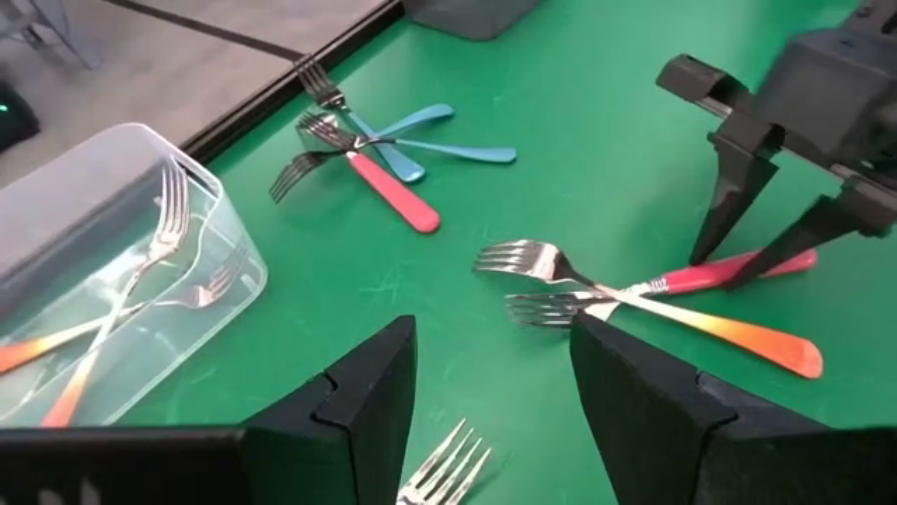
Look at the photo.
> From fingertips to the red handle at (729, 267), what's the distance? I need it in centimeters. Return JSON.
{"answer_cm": 22.7}
